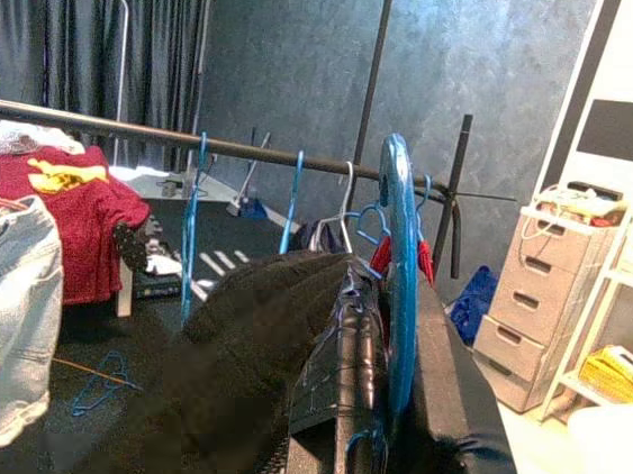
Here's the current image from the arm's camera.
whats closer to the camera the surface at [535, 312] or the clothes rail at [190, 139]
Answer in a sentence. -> That's the clothes rail at [190, 139].
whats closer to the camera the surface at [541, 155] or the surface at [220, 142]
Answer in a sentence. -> That's the surface at [220, 142].
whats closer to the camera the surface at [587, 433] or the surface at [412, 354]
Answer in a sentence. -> That's the surface at [412, 354].
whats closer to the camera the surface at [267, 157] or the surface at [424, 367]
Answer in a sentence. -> That's the surface at [424, 367].
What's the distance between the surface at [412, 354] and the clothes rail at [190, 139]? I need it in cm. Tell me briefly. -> Straight line: 53.1 centimeters.
